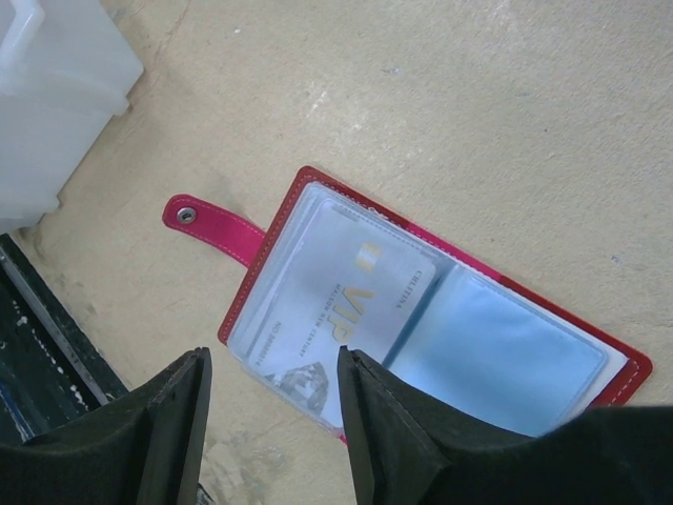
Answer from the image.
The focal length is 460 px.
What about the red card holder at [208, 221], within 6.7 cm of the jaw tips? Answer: no
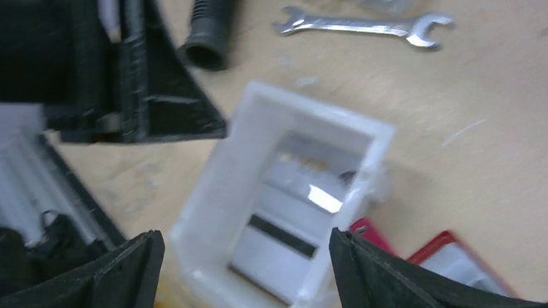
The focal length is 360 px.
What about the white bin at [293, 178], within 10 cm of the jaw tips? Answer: no
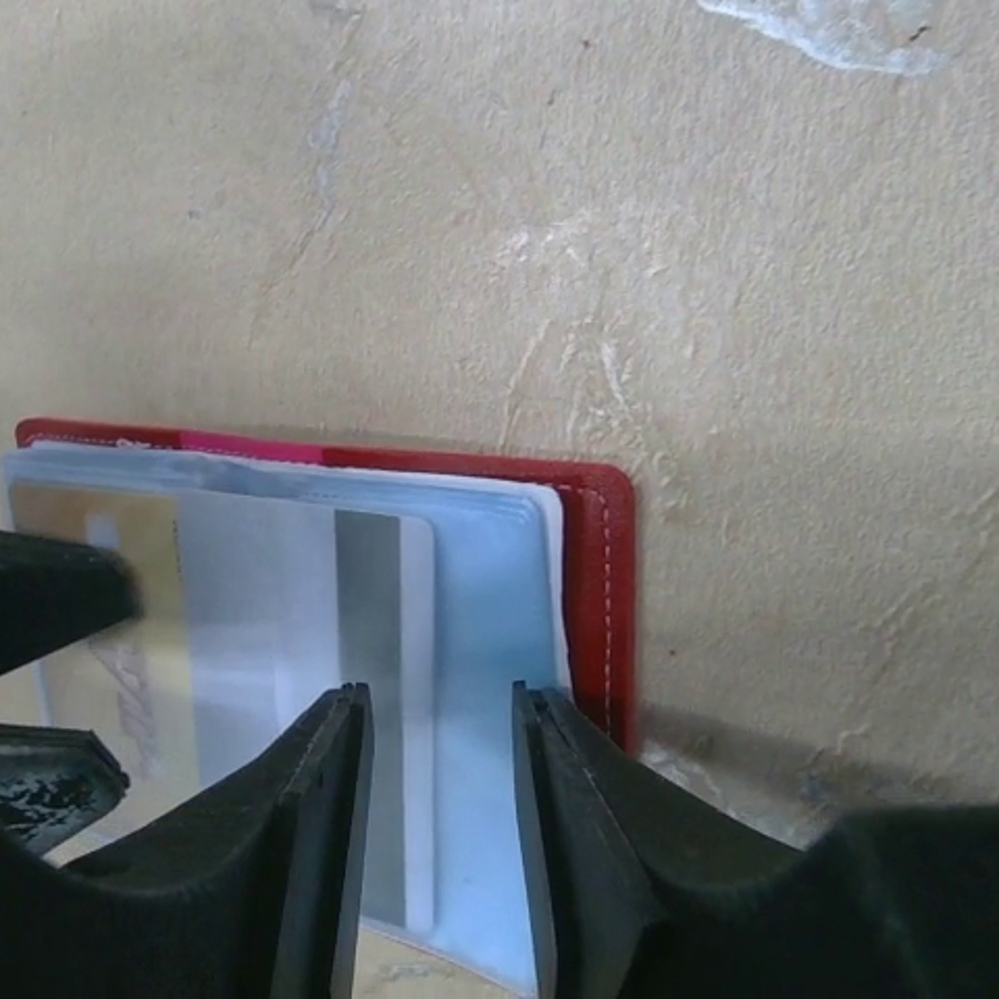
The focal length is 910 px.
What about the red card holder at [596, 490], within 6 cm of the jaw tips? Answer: yes
